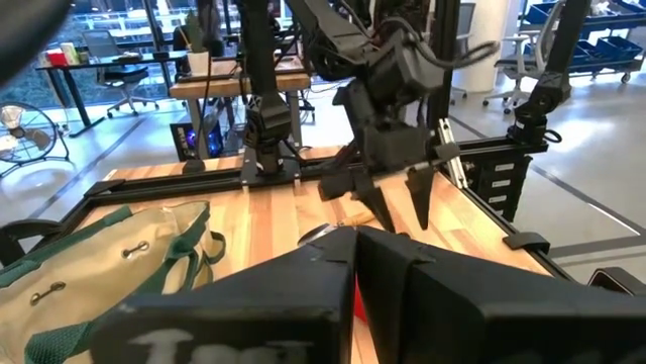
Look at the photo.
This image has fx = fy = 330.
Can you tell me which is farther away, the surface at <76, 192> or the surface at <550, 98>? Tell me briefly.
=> The surface at <76, 192> is the farther one.
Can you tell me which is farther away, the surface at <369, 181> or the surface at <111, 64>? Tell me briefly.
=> The surface at <111, 64> is the farther one.
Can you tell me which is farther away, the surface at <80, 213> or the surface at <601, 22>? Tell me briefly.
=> The surface at <601, 22> is the farther one.
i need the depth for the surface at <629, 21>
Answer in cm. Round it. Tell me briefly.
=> Looks like 381 centimetres.
